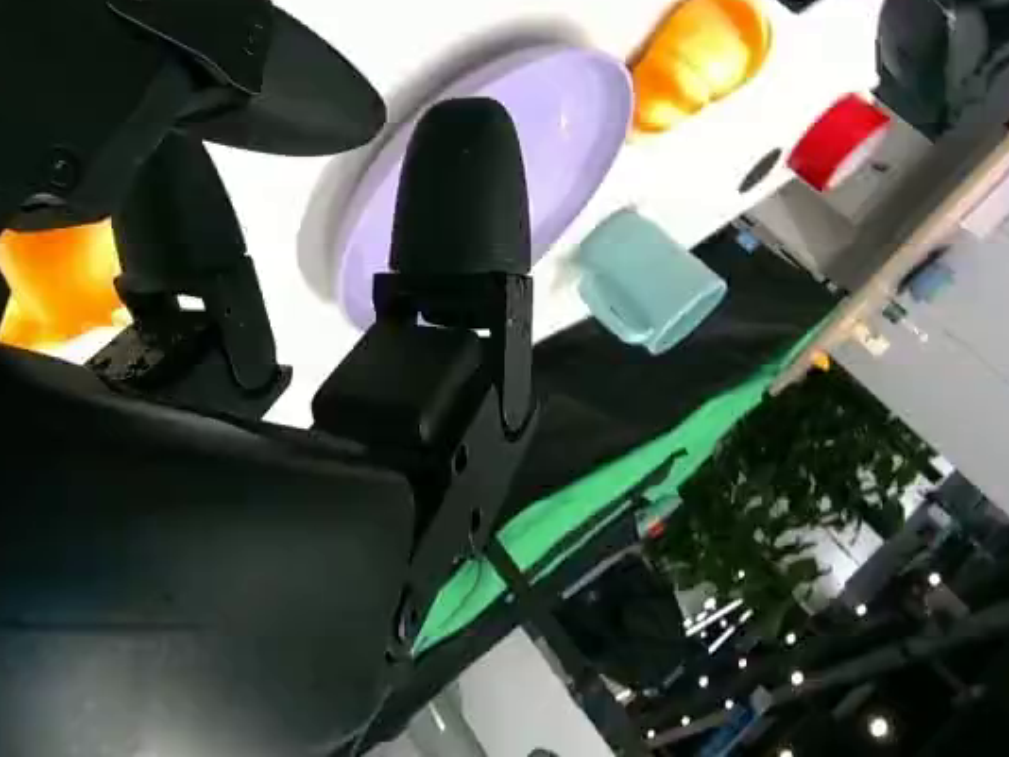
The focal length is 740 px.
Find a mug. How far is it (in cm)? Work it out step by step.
Pixel: (645, 285)
Opposite edges: (605, 327), (675, 242)
Size in pixels = √((675 − 605)² + (327 − 242)²) = 110 px
Real size ≈ 8.9 cm
Distance from the camera = focal length × real size ÷ size in pixels = 740 × 8.9 ÷ 110 = 59.9 cm
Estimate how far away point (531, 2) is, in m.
0.335
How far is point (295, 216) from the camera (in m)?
0.334
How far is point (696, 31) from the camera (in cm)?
40.6
